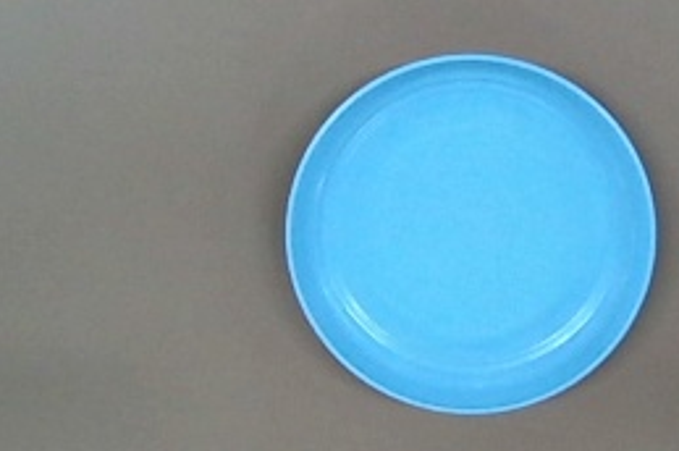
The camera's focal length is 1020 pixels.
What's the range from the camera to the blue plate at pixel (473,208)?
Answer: Approx. 562 mm.
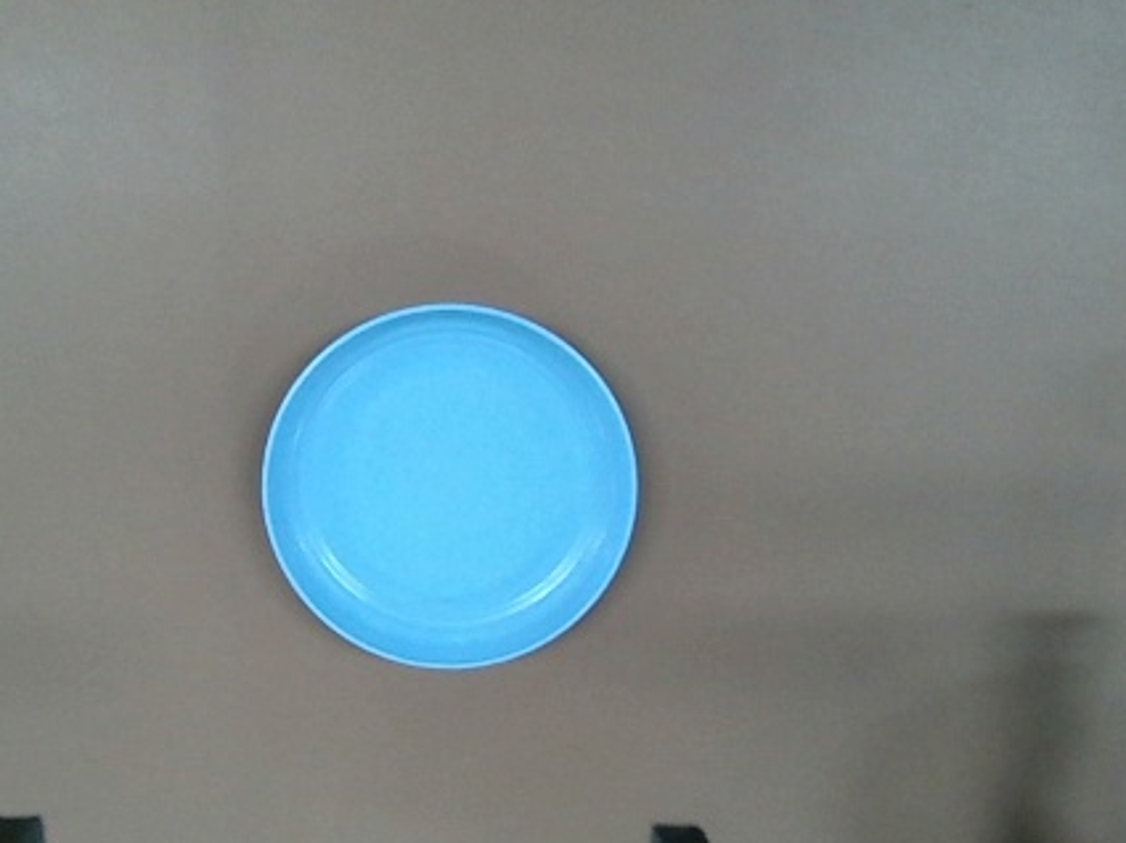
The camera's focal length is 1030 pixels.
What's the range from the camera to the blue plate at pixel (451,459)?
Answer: Approx. 560 mm.
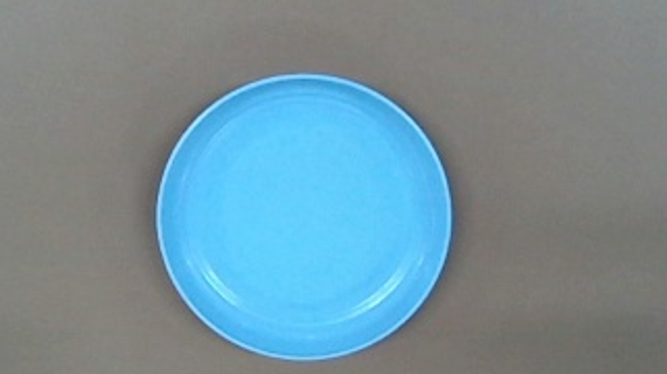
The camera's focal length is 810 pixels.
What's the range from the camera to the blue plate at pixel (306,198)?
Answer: Approx. 559 mm.
